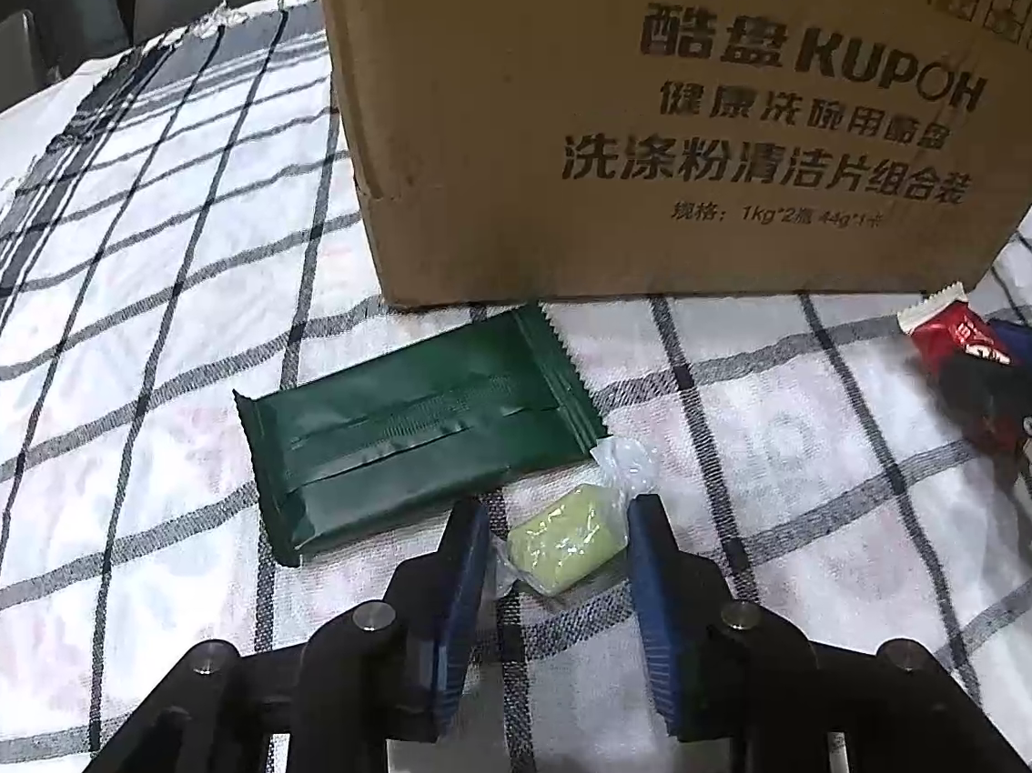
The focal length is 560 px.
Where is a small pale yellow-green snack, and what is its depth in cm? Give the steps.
Position in the image: (570, 537)
Edge pixels: (547, 508), (590, 572)
Apparent size = √((590 − 547)² + (572 − 508)²) = 77 px
True size ≈ 1.8 cm
Distance = focal length × true size / apparent size = 560 × 1.8 / 77 = 13.1 cm
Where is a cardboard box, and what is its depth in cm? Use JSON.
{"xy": [686, 28], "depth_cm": 10.1}
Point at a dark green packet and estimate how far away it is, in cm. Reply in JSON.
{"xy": [352, 451], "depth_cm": 13.1}
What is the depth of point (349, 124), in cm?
11.5
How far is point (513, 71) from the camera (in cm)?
10.8
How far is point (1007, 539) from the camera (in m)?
0.128
